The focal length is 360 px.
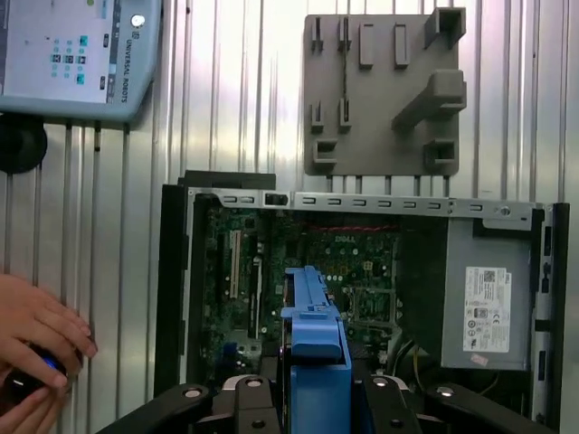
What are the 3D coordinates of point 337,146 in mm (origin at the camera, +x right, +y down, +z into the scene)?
(68, -101, 483)

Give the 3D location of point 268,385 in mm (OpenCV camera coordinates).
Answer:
(-6, 51, 111)

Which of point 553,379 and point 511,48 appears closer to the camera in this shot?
point 553,379

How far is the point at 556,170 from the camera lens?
0.489m

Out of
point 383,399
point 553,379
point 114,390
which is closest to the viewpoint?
point 383,399

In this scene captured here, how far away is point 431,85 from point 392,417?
1.097ft

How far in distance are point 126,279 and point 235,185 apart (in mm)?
255

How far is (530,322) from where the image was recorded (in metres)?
0.325

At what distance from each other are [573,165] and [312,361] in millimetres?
543

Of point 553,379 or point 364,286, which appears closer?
point 553,379

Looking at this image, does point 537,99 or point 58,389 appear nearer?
point 58,389

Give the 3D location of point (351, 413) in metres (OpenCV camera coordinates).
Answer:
(0.022, 0.066, 0.122)

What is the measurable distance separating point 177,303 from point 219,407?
0.219 meters

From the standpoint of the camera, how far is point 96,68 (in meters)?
0.460

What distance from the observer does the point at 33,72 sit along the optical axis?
46.4 cm

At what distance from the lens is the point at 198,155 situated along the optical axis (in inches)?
19.34

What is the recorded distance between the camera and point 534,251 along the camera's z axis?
1.063 ft

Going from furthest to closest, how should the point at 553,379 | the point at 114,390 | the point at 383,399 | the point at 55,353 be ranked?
1. the point at 114,390
2. the point at 55,353
3. the point at 553,379
4. the point at 383,399

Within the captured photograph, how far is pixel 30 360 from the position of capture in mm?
425

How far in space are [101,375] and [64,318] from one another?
9.4 cm

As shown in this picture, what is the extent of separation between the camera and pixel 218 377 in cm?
46.2

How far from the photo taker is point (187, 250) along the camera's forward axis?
318 mm

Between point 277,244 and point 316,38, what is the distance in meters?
0.272
